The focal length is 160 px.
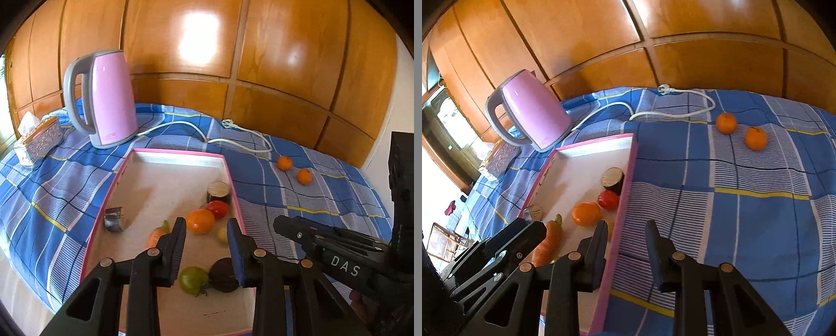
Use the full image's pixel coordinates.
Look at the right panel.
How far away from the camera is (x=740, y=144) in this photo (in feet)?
0.742

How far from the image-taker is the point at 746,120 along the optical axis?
25.2cm

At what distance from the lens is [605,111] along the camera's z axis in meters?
0.432

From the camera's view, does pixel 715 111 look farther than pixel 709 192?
Yes

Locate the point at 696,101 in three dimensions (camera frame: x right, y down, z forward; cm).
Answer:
(15.4, -15.4, 33.0)

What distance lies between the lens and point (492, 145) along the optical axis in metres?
0.473

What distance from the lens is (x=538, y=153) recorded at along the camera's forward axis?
1.484ft

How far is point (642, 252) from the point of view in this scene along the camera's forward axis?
0.554 feet

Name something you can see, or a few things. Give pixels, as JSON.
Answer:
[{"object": "white power cord", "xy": [675, 115]}]

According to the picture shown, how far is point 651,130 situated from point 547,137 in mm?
280

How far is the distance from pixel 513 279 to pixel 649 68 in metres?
0.492

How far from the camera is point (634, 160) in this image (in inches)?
10.51

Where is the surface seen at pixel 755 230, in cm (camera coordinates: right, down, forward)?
(14.7, 6.8, 13.7)

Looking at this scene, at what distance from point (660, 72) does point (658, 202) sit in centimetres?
37.0

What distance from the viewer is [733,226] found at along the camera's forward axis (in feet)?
0.499

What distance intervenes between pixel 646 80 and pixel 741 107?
10.67 inches

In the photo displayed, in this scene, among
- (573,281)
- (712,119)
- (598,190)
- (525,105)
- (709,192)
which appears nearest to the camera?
(573,281)

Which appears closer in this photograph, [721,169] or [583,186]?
[721,169]
